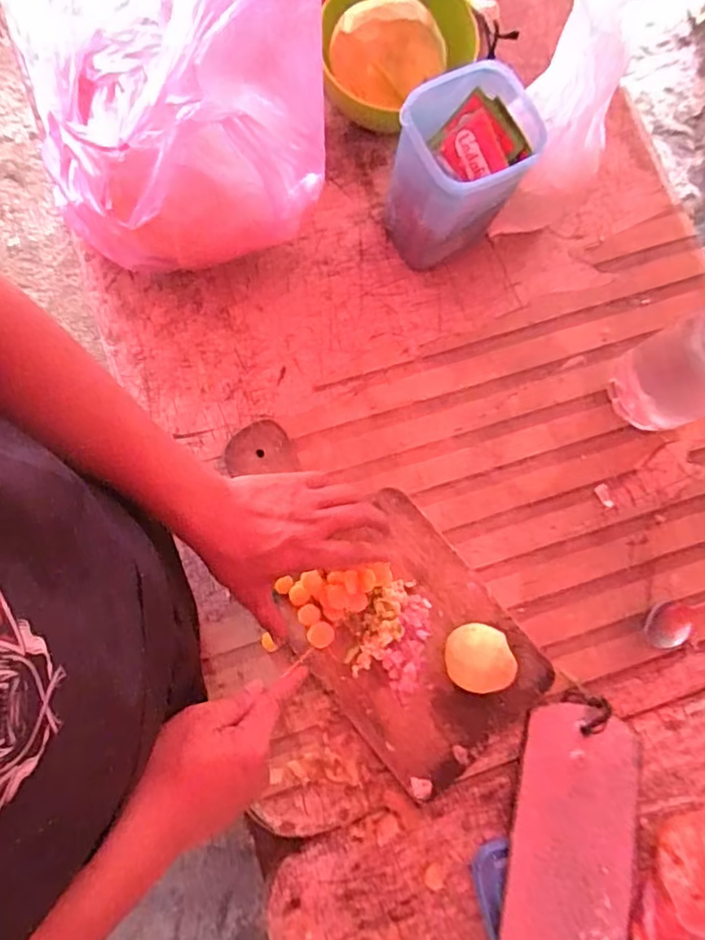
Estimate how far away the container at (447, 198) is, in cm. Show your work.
Opposite edges: (514, 74), (391, 242)
Physical span ≈ 18.9 cm
Span in the image = √((514 − 391)² + (242 − 74)²) = 208 px
Focal length ≈ 610 px
Distance = focal length × physical span / span in the image = 610 × 18.9 / 208 = 55.4 cm
